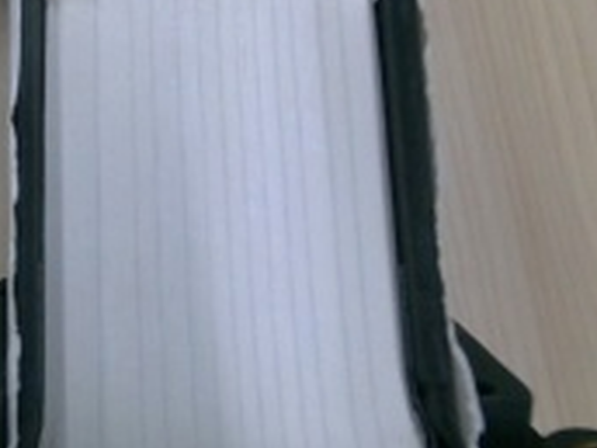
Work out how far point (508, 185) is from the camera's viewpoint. 31.9 cm
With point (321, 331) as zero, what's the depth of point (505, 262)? 22.0 cm
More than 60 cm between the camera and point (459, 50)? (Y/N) N
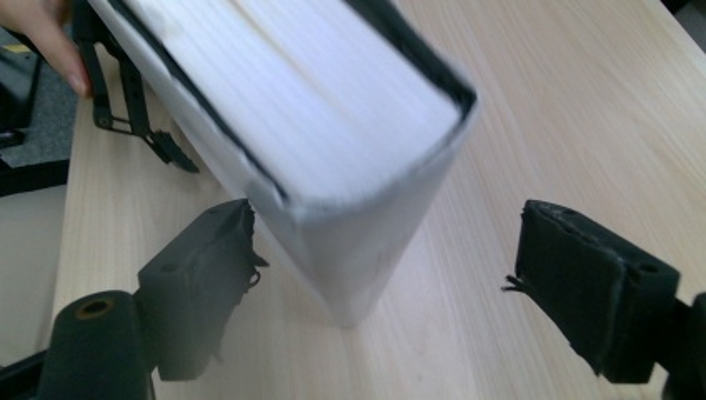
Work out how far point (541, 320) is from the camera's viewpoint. 24.9 cm
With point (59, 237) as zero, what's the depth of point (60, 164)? 10.7 cm
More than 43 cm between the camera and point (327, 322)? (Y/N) N
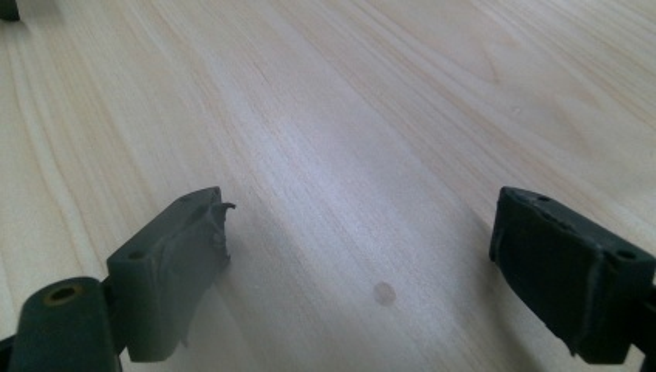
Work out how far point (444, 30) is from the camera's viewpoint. 14.5 cm
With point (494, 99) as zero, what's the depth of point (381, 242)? -2.4 cm
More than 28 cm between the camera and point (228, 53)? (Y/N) N
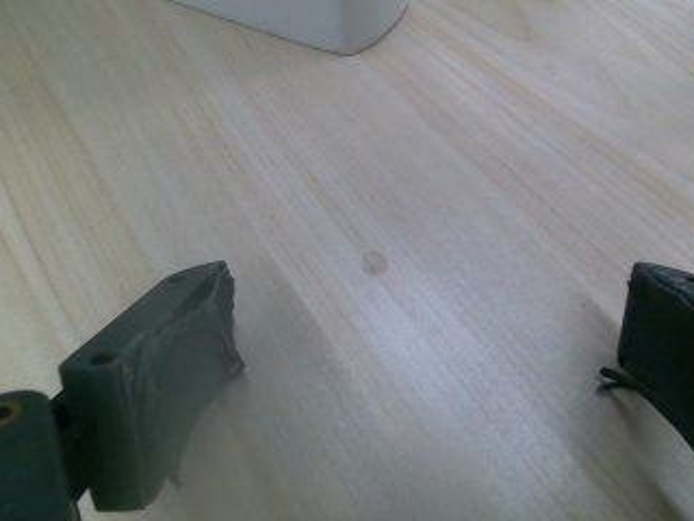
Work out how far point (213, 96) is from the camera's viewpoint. 14.3 cm
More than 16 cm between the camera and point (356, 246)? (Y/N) N
